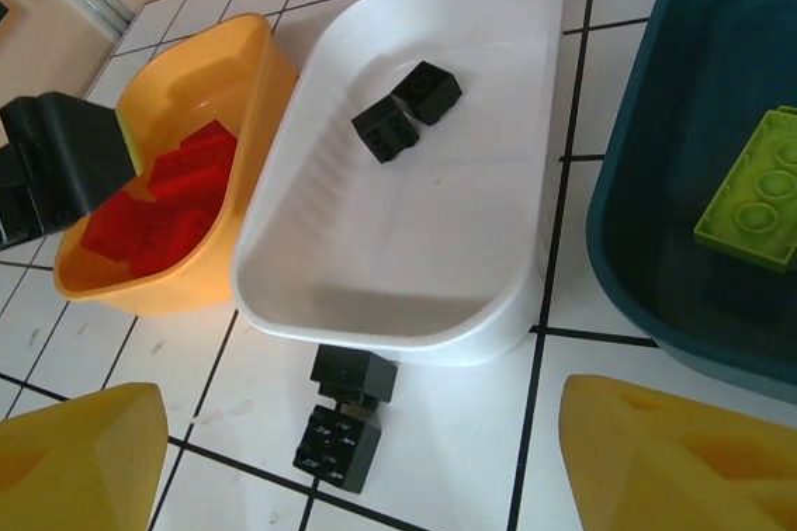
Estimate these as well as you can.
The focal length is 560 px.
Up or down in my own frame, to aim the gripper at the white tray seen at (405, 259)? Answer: Down.
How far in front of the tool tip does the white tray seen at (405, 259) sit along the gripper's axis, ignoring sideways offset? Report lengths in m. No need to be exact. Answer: 0.21 m.
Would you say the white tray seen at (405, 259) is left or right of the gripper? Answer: Right.
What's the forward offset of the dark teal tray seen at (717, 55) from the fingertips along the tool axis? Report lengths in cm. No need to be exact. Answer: 23 cm.
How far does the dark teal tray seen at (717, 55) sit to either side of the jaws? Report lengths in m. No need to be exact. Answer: Right: 0.19 m.
